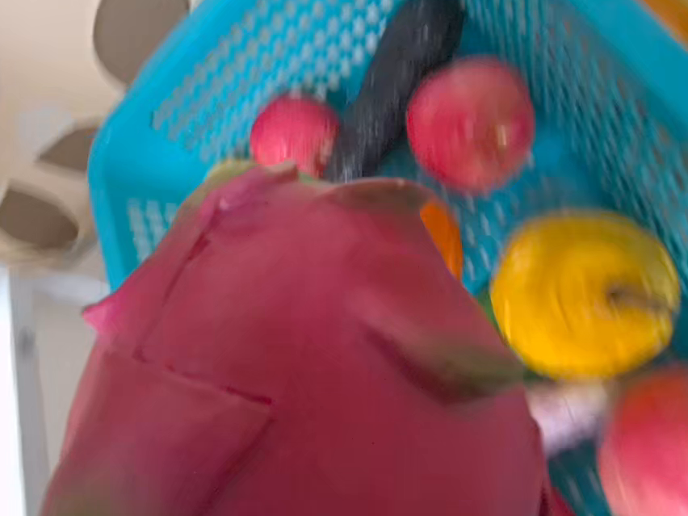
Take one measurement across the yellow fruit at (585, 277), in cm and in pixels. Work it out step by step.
Real size ≈ 6.2 cm
Opposite edges: (585, 211), (585, 378)
Size in pixels = 378 - 211 = 167 px
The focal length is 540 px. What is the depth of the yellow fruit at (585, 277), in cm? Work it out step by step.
Depth = focal length × real size / size in pixels = 540 × 6.2 / 167 = 20.0 cm
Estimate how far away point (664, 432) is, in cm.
18.6
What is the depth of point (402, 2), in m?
0.32
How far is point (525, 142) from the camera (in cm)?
26.5
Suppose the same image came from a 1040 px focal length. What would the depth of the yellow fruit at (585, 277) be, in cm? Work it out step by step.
Depth = focal length × real size / size in pixels = 1040 × 6.2 / 167 = 38.6 cm
